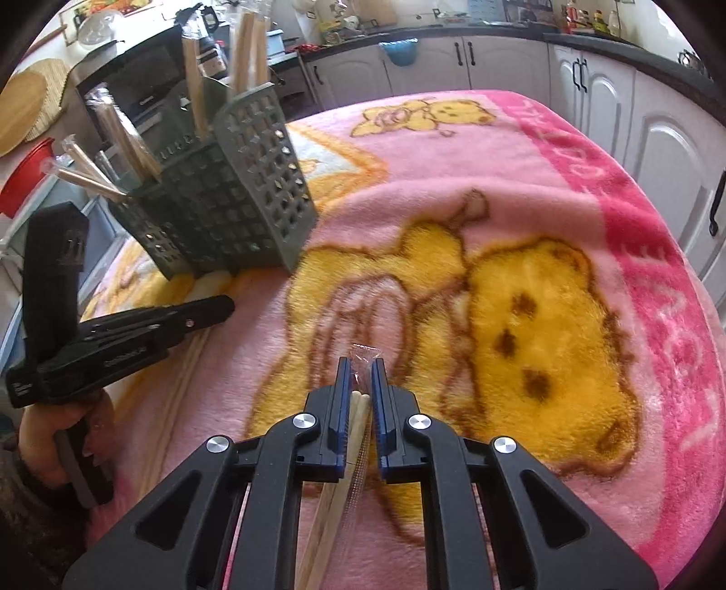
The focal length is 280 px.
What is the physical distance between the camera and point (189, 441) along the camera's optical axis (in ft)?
0.429

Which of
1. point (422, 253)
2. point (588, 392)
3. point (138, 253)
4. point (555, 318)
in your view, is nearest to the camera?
point (588, 392)

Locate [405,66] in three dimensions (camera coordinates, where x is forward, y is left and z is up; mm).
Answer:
(996, -220, 1132)

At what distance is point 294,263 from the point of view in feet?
0.644

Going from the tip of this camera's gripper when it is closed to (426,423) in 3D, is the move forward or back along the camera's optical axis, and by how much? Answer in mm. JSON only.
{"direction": "back", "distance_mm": 55}

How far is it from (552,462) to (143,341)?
20.2cm

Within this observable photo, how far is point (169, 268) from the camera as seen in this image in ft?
0.788

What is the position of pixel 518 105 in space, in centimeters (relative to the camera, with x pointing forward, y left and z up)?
(31.6, -25.7, 31.3)

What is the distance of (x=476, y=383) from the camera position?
11.6 centimetres

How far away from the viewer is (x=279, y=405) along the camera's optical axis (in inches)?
5.30

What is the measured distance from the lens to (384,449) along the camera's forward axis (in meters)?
0.068

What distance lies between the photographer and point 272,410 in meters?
0.134

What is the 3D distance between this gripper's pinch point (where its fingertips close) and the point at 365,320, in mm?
35

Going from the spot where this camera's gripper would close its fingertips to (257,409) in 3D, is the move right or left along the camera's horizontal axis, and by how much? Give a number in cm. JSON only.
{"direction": "left", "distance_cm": 5.7}

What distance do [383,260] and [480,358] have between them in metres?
0.087

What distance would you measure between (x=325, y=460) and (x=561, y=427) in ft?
0.334

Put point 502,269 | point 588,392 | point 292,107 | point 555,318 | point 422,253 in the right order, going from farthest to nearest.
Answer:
point 292,107 > point 422,253 > point 502,269 > point 555,318 > point 588,392

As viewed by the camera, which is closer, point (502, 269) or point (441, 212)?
point (502, 269)

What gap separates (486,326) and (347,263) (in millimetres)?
98

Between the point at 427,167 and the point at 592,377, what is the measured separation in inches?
8.61

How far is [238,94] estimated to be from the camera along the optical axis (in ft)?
0.420

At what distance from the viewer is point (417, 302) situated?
0.497ft

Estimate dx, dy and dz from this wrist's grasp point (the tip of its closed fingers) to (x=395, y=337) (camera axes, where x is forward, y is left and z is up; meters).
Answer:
(0.013, -0.017, 0.016)

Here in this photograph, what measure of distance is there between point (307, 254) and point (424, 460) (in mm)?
166

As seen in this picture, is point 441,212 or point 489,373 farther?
point 441,212

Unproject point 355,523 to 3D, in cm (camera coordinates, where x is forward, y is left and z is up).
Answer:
(9.0, 0.2, -9.6)
